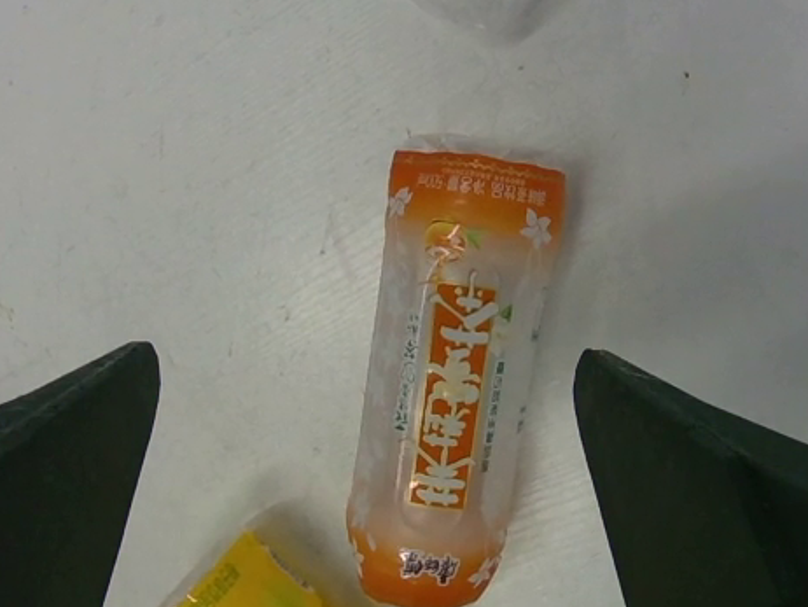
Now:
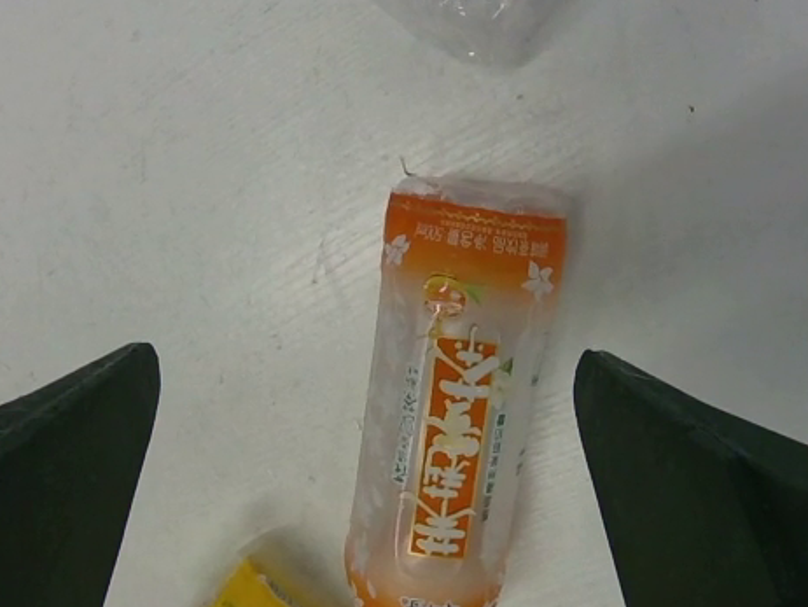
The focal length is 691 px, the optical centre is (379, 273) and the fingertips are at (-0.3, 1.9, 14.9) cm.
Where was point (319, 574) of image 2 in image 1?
[322, 549]
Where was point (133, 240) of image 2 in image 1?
[149, 216]
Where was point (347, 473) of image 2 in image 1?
[351, 442]
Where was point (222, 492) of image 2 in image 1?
[228, 466]
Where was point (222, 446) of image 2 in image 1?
[230, 419]
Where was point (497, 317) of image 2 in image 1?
[496, 262]
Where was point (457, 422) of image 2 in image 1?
[457, 369]
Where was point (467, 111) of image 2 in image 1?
[470, 83]
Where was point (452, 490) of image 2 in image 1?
[452, 439]
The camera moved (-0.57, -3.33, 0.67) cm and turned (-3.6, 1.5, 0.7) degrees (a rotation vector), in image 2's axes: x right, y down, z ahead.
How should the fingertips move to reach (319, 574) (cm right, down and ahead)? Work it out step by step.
Match in image 1: (322, 549)
Lens distortion: small
With the camera's turn undone = (322, 549) rotated by (3.6, -1.5, -0.7) degrees = (308, 501)
Shift in y = 501 - 574 = -73 px
Pixels from centre = 501 - 273 = 228 px
Depth = (focal length * move down - pixels from centre * move ahead) / shift = (691 * (-3.33) - 228 * 0.67) / (-73) = (-2301.03 - 152.76) / (-73) = -2453.79 / (-73) = 33.6 cm
Right of the camera = (x - centre x) * depth / focal length = (319 - 379) * 33.6 / 691 = -2.9 cm
Down from the camera = (y - centre y) * depth / focal length = (574 - 273) * 33.6 / 691 = 14.6 cm
Offset = (right, down, depth) - fingertips = (-2.9, 14.6, 33.6) - (-0.3, 1.9, 14.9) = (-2.6, 12.7, 18.7) cm
Between the fingers? no
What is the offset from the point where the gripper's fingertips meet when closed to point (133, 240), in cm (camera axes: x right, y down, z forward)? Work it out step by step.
Match in image 1: (149, 216)
Lens distortion: small
With the camera's turn undone = (149, 216) rotated by (3.6, -1.5, -0.7) degrees = (126, 174)
Shift in y = 174 - 240 = -66 px
Pixels from centre = 174 - 273 = -99 px
Depth = (focal length * move down - pixels from centre * move ahead) / shift = (691 * (-3.33) - (-99) * 0.67) / (-66) = (-2301.03 - (-66.33)) / (-66) = -2234.7 / (-66) = 33.9 cm
Right of the camera = (x - centre x) * depth / focal length = (133 - 379) * 33.9 / 691 = -12.1 cm
Down from the camera = (y - centre y) * depth / focal length = (240 - 273) * 33.9 / 691 = -1.6 cm
Offset = (right, down, depth) - fingertips = (-12.1, -1.6, 33.9) - (-0.3, 1.9, 14.9) = (-11.8, -3.5, 19.0) cm
Between the fingers? no
